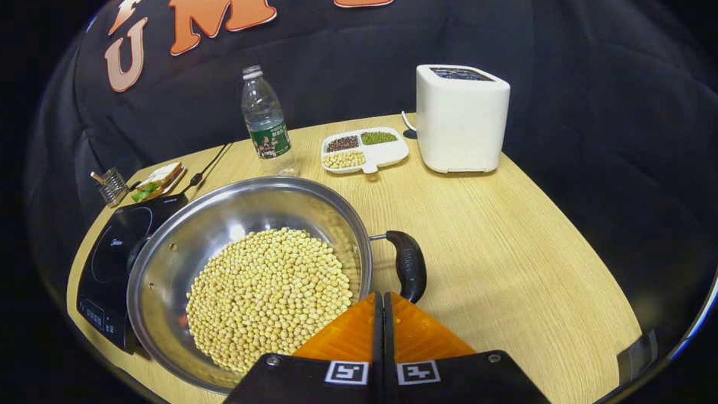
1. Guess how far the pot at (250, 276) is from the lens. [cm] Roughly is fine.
About 24 cm
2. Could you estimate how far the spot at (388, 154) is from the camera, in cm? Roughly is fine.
About 40 cm
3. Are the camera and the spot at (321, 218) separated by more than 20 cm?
Yes
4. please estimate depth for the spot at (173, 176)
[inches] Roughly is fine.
About 18 in
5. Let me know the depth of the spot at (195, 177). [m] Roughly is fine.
About 0.43 m
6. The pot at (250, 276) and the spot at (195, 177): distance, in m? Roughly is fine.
About 0.33 m
